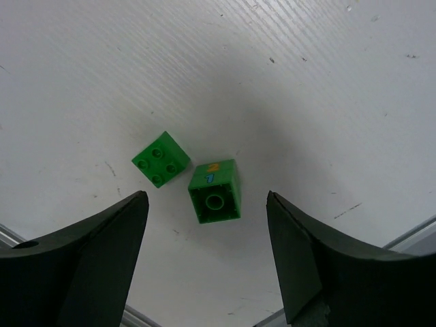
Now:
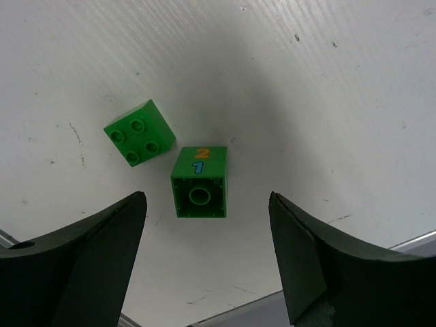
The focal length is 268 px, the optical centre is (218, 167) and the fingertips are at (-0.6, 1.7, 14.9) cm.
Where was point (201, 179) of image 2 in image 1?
[213, 188]
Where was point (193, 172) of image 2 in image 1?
[206, 182]
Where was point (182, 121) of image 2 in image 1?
[193, 144]
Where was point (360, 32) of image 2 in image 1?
[323, 45]
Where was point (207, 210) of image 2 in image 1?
[223, 213]
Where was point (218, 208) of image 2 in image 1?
[232, 210]
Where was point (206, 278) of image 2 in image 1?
[239, 285]
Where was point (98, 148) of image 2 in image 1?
[129, 178]
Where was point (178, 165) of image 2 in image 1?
[194, 179]
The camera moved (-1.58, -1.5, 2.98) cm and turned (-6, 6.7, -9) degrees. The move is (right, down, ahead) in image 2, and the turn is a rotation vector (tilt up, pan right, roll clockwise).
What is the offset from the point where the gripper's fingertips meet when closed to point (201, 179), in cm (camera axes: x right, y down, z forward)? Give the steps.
Match in image 1: (213, 188)
Lens distortion: small
Without the rotation = (213, 188) rotated by (6, -6.7, 9) degrees = (181, 157)
Disparity in y = 157 - 179 = -22 px
Pixels from centre = 157 - 167 = -10 px
Depth = (focal length * move down - pixels from centre * move ahead) / disparity = (268 * (-1.5) - (-10) * 2.98) / (-22) = (-402 - (-29.8)) / (-22) = -372.2 / (-22) = 16.9 cm
Right of the camera = (x - centre x) * depth / focal length = (201 - 218) * 16.9 / 268 = -1.1 cm
Down from the camera = (y - centre y) * depth / focal length = (179 - 167) * 16.9 / 268 = 0.8 cm
Offset = (right, down, depth) - fingertips = (-1.1, 0.8, 16.9) - (-0.6, 1.7, 14.9) = (-0.5, -0.9, 2.0) cm
Would closing now pinch that exact spot? no
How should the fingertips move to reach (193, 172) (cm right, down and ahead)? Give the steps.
Match in image 1: (206, 182)
Lens distortion: small
Without the rotation = (206, 182) rotated by (6, -6.7, 9) degrees = (174, 149)
Disparity in y = 149 - 172 = -23 px
Pixels from centre = 149 - 167 = -18 px
Depth = (focal length * move down - pixels from centre * move ahead) / disparity = (268 * (-1.5) - (-18) * 2.98) / (-23) = (-402 - (-53.64)) / (-23) = -348.36 / (-23) = 15.1 cm
Right of the camera = (x - centre x) * depth / focal length = (193 - 218) * 15.1 / 268 = -1.4 cm
Down from the camera = (y - centre y) * depth / focal length = (172 - 167) * 15.1 / 268 = 0.3 cm
Offset = (right, down, depth) - fingertips = (-1.4, 0.3, 15.1) - (-0.6, 1.7, 14.9) = (-0.8, -1.4, 0.2) cm
Would closing now pinch that exact spot? maybe
